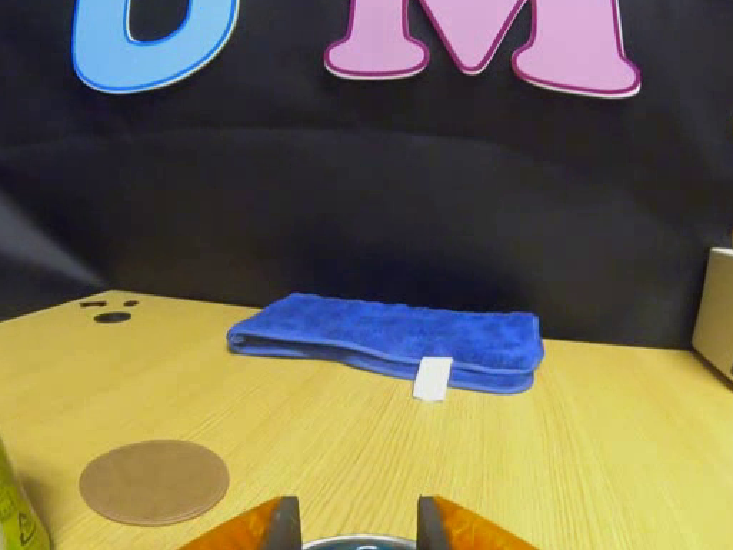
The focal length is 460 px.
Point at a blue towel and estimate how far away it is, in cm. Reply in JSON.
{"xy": [376, 337], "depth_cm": 51.8}
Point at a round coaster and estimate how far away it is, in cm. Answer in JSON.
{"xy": [153, 483], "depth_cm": 24.4}
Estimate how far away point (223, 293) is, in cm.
68.5
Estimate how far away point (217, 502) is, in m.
0.237
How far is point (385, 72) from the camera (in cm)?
48.8
